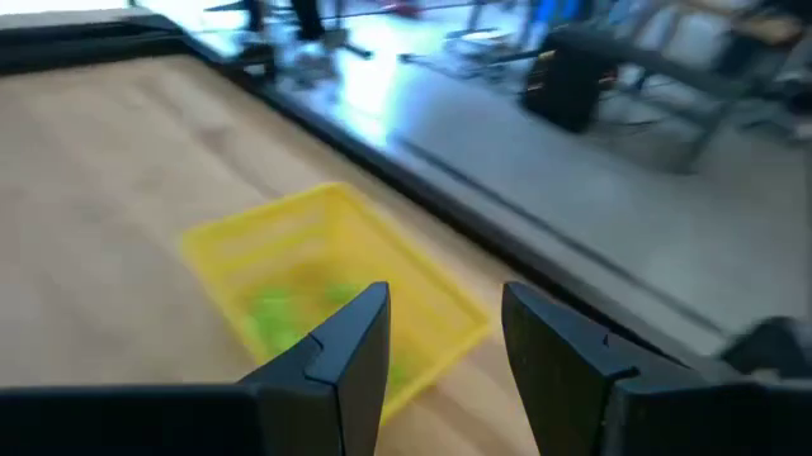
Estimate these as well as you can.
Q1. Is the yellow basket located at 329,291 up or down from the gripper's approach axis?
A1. Go down.

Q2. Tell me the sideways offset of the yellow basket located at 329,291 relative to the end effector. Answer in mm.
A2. About 71 mm left.

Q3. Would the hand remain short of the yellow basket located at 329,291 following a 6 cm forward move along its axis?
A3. yep

